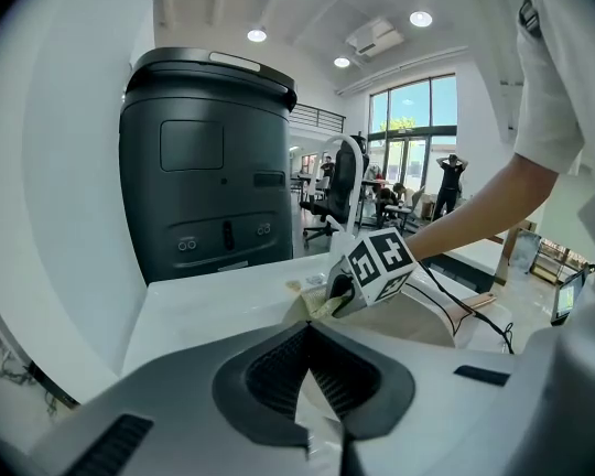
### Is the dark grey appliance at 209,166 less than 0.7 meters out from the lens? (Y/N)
Y

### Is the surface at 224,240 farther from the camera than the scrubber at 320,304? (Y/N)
Y

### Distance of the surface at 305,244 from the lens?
around 1.831 meters

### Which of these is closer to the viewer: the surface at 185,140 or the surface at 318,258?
the surface at 185,140

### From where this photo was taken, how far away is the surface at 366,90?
around 4.156 meters

